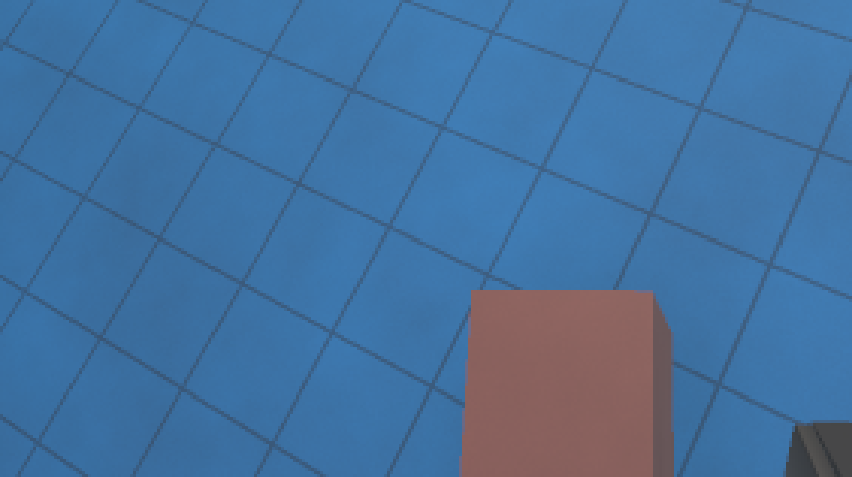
Query: lateral offset of the point at (433, 104) from the gripper fingers? (Unit: millimeters) Reply in plain English.
Result: Laterally, the point at (433, 104) lies away from the gripper tips by 6 mm to the right.
Query: Does the hand's line of travel pass the point at (412, 164) at a distance of 35 mm or less?
Result: No
